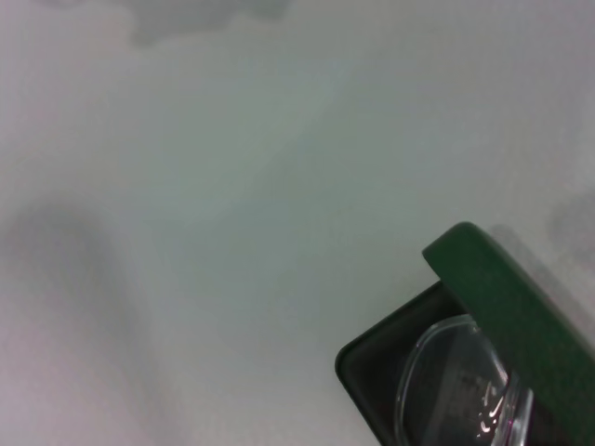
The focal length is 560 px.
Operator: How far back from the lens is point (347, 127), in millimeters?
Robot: Depth: 267 mm.
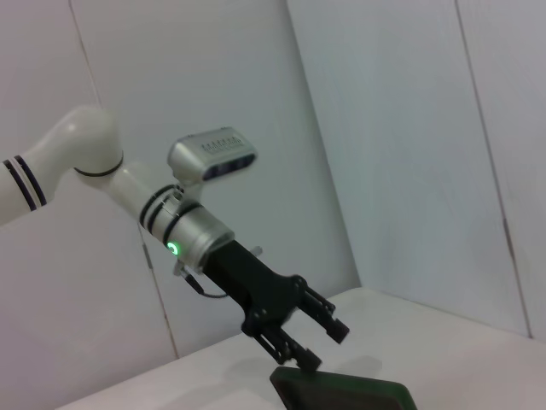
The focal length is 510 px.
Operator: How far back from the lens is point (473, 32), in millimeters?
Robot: Depth: 581 mm.
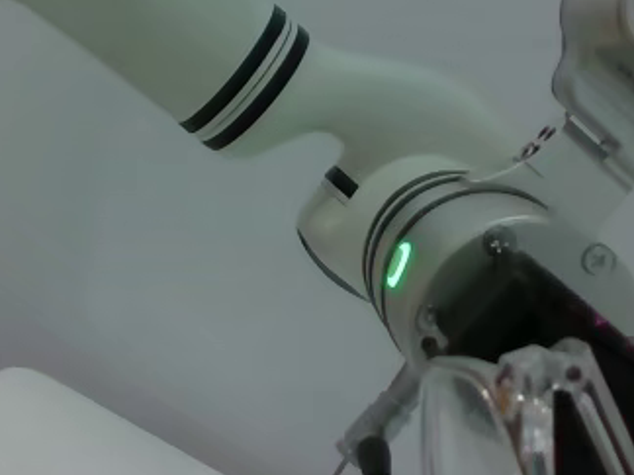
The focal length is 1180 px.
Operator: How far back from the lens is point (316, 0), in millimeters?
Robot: Depth: 690 mm.
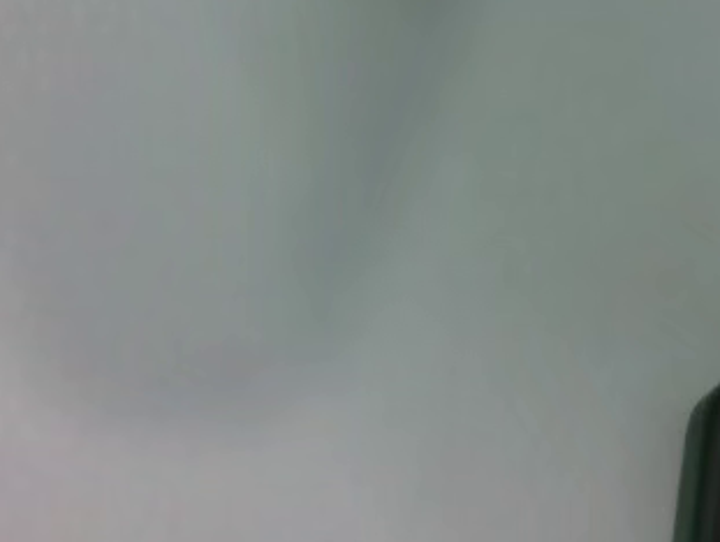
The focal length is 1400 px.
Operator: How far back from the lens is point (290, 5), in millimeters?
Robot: Depth: 288 mm.
